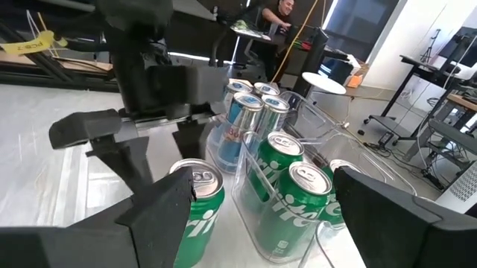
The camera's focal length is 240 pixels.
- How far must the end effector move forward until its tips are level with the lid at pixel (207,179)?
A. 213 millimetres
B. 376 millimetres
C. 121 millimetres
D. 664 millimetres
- C
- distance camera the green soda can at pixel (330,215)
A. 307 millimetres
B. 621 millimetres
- A
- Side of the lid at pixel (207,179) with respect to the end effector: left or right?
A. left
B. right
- A
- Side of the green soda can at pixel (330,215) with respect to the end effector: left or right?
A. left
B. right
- B
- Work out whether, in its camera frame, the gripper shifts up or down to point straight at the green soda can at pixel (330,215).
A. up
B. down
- B
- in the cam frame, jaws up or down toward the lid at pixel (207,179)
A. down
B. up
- A
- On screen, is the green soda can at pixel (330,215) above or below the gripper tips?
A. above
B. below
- B
